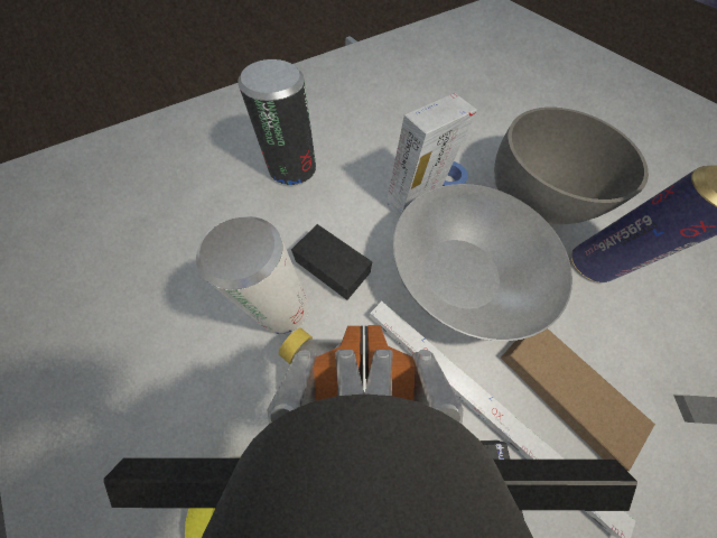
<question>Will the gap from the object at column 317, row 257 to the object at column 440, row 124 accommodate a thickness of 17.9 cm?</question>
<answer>no</answer>
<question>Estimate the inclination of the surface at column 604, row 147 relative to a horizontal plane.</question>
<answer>84 deg</answer>
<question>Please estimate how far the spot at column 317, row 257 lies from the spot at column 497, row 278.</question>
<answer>20.8 cm</answer>
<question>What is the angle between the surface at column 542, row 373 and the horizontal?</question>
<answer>0 deg</answer>
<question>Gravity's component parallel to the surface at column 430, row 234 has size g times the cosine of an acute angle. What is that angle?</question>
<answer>52 deg</answer>
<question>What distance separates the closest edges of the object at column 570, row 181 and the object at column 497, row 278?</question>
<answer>1.0 cm</answer>
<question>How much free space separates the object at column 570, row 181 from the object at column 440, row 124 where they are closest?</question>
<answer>5.8 cm</answer>
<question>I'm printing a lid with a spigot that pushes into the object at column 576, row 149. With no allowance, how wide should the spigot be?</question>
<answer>14.3 cm</answer>
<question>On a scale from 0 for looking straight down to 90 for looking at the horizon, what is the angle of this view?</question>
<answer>26 deg</answer>
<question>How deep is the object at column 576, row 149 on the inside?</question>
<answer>7.6 cm</answer>
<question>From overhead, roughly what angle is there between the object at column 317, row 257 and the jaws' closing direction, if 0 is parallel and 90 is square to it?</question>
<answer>38 deg</answer>
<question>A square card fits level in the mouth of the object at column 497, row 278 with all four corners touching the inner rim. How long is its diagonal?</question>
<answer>17.2 cm</answer>
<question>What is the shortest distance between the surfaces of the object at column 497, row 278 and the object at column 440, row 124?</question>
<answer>1.4 cm</answer>
